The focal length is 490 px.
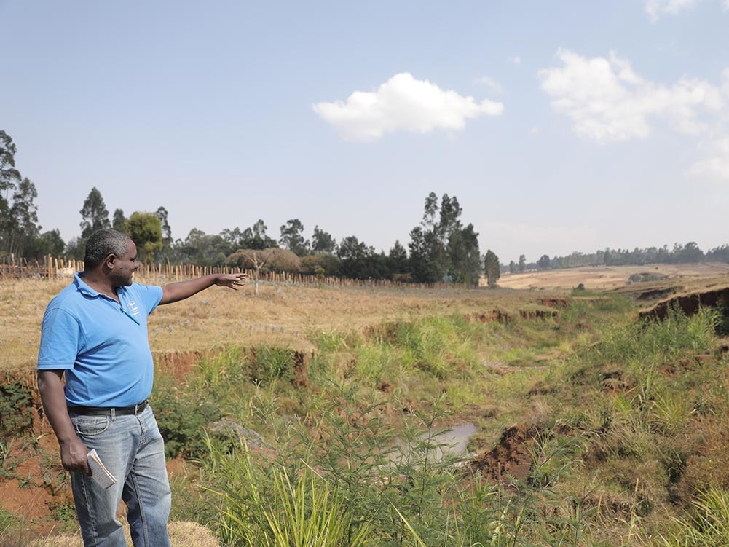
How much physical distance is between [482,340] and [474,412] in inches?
266

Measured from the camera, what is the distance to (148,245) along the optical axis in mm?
35469

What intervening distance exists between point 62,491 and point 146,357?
3229 mm

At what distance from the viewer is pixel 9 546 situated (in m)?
2.90

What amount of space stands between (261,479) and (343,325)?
31.4 ft

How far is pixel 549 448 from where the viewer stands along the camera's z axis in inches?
103

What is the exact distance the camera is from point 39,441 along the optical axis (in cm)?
520

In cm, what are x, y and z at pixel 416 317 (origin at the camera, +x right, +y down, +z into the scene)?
(156, 130, 1454)

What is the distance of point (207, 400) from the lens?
20.7ft

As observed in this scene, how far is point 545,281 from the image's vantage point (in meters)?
77.6

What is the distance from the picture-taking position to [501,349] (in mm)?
15617

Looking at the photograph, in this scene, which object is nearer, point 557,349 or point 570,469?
point 570,469

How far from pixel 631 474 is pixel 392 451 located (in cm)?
326

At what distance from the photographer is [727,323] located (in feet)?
30.3

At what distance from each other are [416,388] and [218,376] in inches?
180

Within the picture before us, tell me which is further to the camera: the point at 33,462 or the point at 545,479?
the point at 33,462

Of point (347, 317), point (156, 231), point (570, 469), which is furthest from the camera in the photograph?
point (156, 231)

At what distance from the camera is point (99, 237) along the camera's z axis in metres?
2.37

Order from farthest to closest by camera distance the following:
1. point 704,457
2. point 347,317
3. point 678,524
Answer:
point 347,317, point 704,457, point 678,524

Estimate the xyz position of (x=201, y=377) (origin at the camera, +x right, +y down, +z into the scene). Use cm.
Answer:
(-245, 157, 737)

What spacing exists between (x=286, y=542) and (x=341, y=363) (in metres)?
7.32

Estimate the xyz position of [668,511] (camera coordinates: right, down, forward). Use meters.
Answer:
(2.51, 1.97, 4.05)

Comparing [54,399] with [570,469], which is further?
[570,469]
